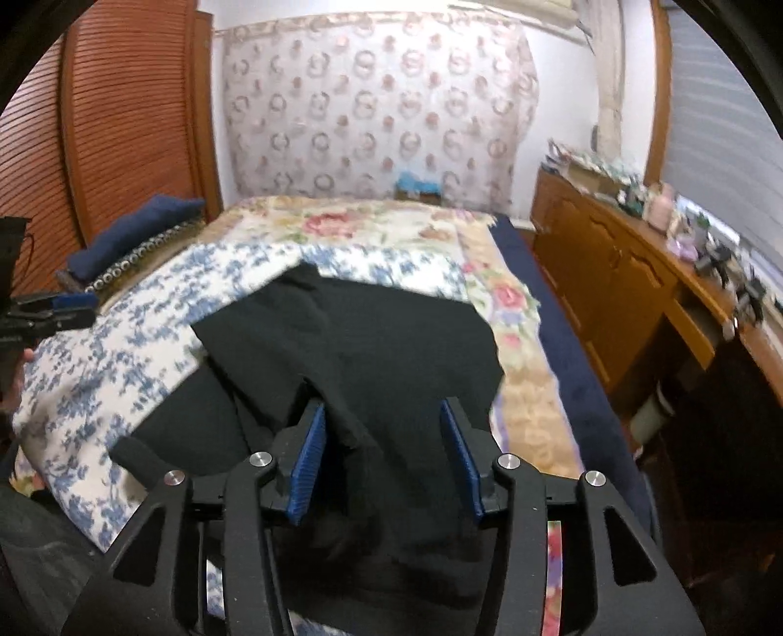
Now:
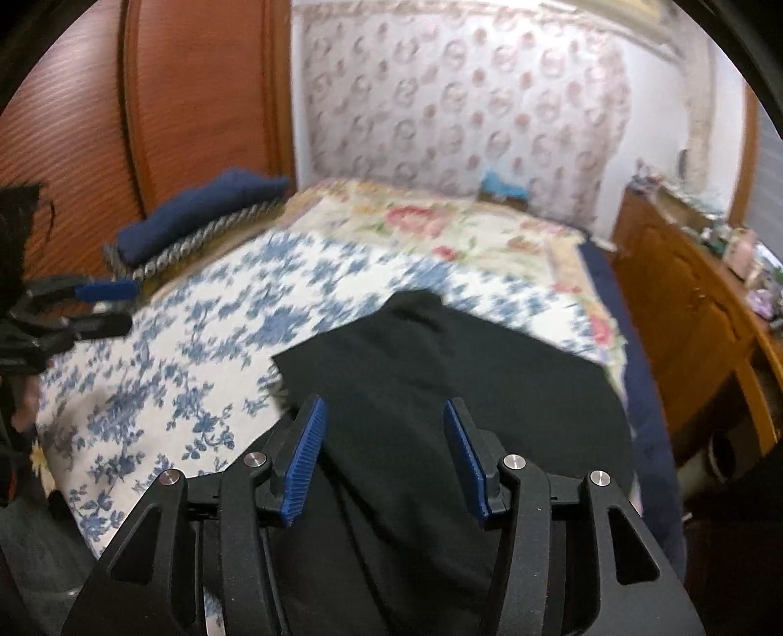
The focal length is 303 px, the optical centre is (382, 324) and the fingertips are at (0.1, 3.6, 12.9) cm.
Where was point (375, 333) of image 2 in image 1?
[267, 299]
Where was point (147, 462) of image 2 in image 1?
[105, 422]
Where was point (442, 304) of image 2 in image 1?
[318, 272]
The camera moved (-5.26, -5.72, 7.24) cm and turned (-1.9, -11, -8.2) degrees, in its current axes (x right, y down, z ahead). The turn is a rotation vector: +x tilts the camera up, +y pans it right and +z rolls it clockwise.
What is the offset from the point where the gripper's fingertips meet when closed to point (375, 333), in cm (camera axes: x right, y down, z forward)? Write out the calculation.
Same point in image 1: (267, 299)
Lens distortion: small
Without the rotation = (267, 299) rotated by (1.9, 11, 8.2) degrees = (334, 279)
Disparity in y = 279 − 333 = -54 px
Pixels from centre = 279 − 324 = -45 px
Depth = (focal length × move down − pixels from centre × move ahead) / disparity = (303 × (-5.72) − (-45) × 7.24) / (-54) = (-1733.16 − (-325.8)) / (-54) = -1407.36 / (-54) = 26.1 cm
Right of the camera = (x − centre x) × depth / focal length = (375 − 382) × 26.1 / 303 = -0.6 cm
Down from the camera = (y − centre y) × depth / focal length = (333 − 324) × 26.1 / 303 = 0.8 cm
Offset = (right, down, depth) − fingertips = (-0.6, 0.8, 26.1) − (0.1, 3.6, 12.9) = (-0.7, -2.8, 13.2) cm
Between the fingers? no
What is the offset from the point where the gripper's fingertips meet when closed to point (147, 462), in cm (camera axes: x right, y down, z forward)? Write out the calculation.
Same point in image 1: (105, 422)
Lens distortion: too large to triangulate
Depth by eye ≈ 16.4 cm
Right of the camera ≈ -18.4 cm
Down from the camera ≈ 10.8 cm
Offset = (right, down, depth) − fingertips = (-18.4, 10.8, 16.4) − (0.1, 3.6, 12.9) = (-18.5, 7.2, 3.5) cm
Between the fingers? no
